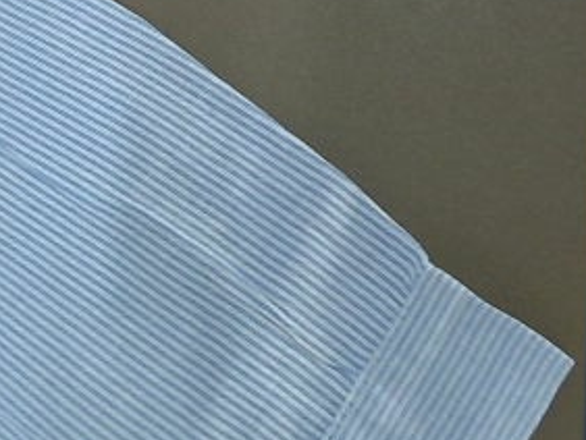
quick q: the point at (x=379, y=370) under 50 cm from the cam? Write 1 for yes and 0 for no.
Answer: 1
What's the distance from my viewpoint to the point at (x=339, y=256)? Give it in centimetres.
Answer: 25.4
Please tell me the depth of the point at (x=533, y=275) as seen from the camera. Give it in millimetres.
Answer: 250
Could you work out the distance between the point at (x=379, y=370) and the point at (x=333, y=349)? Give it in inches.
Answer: 0.5
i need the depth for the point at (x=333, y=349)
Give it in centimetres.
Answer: 25.2
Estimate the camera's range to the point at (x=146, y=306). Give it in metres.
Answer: 0.259
